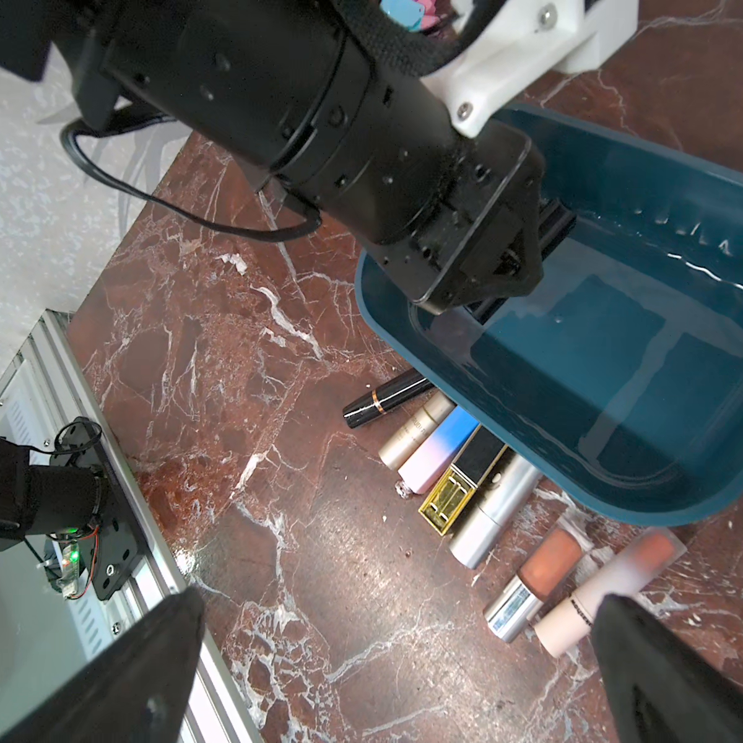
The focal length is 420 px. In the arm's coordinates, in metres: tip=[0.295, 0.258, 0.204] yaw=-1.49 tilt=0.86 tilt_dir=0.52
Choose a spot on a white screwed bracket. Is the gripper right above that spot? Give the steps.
White screwed bracket: at (542, 34)
Going straight down, the gripper lands at: (531, 546)
Gap right in the image ≈ 0.043 m
Gap up in the image ≈ 0.179 m
Image right, in the arm's axes = (cos(yaw), sin(yaw)) = (cos(-1.49), sin(-1.49)) = (0.081, -0.997)
Image up, in the arm's axes = (-sin(yaw), cos(yaw)) = (0.997, 0.081)
Move = gap right · image right + gap up · image up = 0.043 · (0.081, -0.997) + 0.179 · (0.997, 0.081) = (0.182, -0.028) m
Goal = tip + move = (0.295, 0.258) + (0.182, -0.028) = (0.477, 0.230) m
Length of the move = √(0.182² + (-0.028)²) = 0.184 m
Lined up (within 0.02 m)? 0.184 ≥ 0.02, so no
